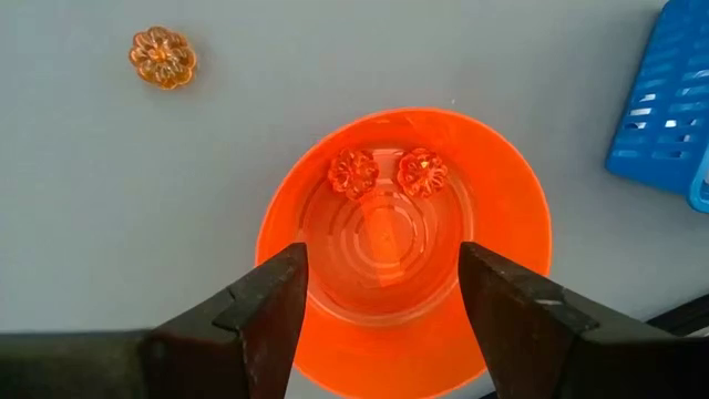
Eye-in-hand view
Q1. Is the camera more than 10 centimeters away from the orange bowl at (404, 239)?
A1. Yes.

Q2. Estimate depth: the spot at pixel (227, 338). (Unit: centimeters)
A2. 5.4 centimeters.

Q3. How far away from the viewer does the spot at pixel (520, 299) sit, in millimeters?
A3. 75 millimeters.

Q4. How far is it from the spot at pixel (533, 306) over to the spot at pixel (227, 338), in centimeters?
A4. 5.7 centimeters.

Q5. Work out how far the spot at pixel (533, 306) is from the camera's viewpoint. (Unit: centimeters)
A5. 7.0 centimeters.

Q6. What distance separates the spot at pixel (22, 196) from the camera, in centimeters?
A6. 15.0 centimeters.

